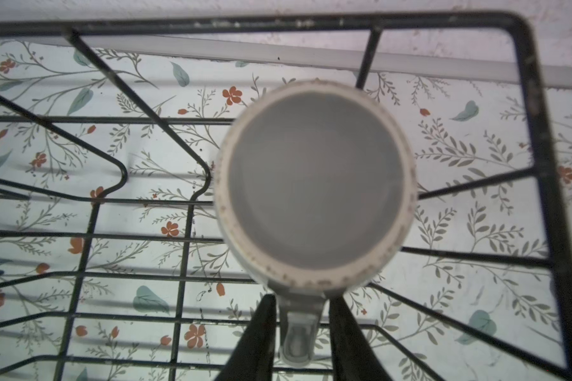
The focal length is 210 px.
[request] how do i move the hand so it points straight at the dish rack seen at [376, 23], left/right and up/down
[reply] 0.9 inches right, 4.0 inches up
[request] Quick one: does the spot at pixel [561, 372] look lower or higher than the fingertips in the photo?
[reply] lower
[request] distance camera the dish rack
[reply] approx. 2.8 inches
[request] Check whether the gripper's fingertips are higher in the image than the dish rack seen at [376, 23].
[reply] no
